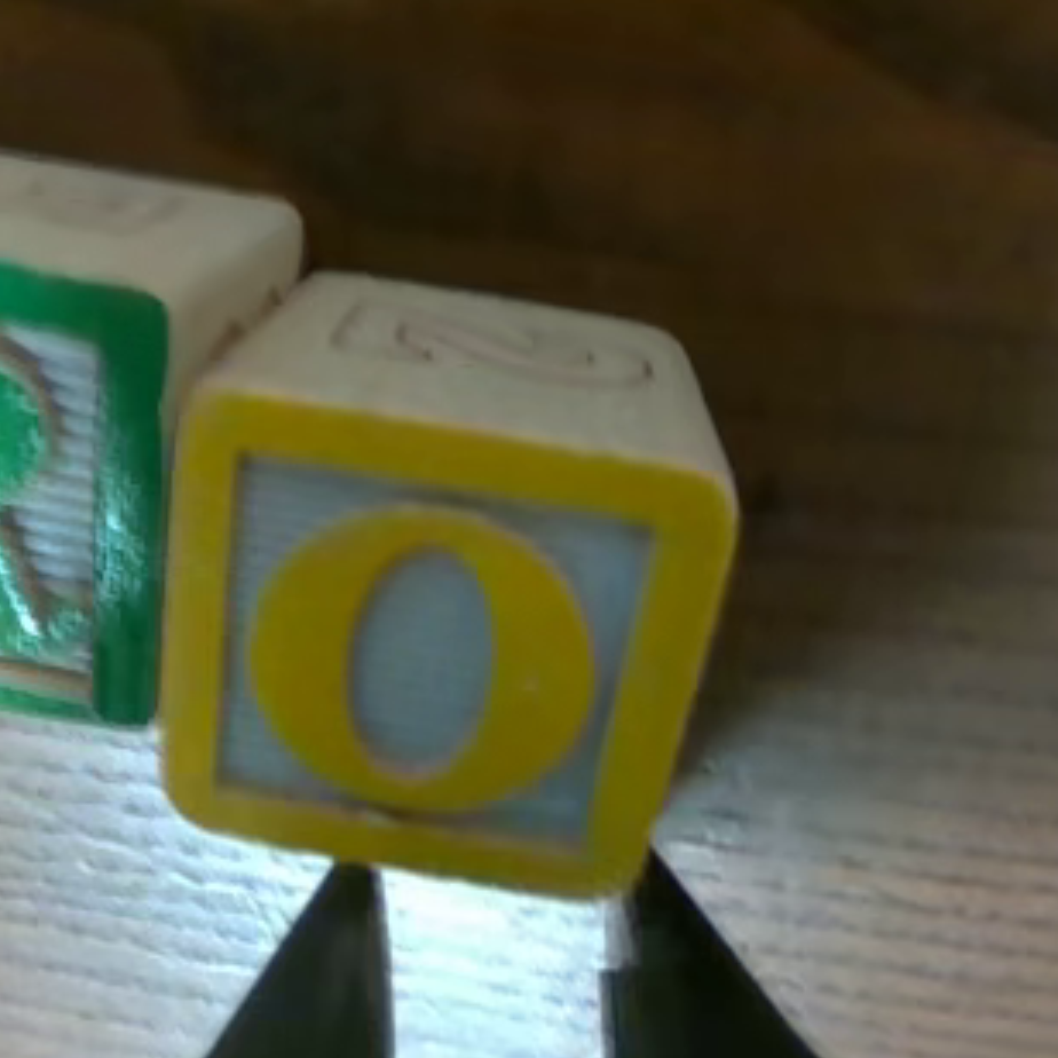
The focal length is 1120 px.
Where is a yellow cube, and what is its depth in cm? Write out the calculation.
Position in the image: (458, 499)
Edges: (174, 538), (713, 626)
Span in pixels = sqrt((713 - 174)**2 + (626 - 538)**2) = 546 px
True span ~ 3.0 cm
Depth = focal length * true span / span in pixels = 1120 * 3.0 / 546 = 6.2 cm
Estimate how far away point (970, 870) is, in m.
0.102
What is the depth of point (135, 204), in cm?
7.2
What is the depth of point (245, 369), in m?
0.060
